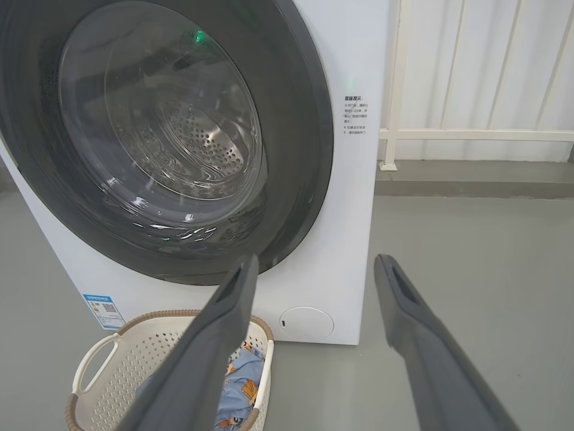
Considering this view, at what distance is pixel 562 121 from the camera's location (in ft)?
3.448

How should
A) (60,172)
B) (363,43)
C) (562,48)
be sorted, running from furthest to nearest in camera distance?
(562,48) > (60,172) > (363,43)

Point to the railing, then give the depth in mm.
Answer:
(521, 134), 1045 mm

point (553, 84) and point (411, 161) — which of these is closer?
point (553, 84)

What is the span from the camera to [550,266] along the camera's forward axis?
74.3 centimetres

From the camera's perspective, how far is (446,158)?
1.268 metres

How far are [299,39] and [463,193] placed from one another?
3.548 ft

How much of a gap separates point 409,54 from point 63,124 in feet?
3.482

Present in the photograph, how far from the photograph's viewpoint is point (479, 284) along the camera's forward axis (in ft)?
2.341

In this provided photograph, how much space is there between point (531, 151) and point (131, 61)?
4.903ft

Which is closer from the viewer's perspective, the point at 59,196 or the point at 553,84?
the point at 59,196

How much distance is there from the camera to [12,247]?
1.038m

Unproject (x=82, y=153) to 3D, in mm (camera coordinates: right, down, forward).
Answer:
(-304, -92, 450)

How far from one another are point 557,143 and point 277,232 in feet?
4.675

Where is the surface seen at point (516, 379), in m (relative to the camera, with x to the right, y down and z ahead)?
(0.420, 0.300, 0.501)

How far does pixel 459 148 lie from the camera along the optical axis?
4.060 ft

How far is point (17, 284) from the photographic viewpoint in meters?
0.860

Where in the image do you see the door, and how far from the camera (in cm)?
(307,120), 32.2 cm

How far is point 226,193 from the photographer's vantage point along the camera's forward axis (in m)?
0.472
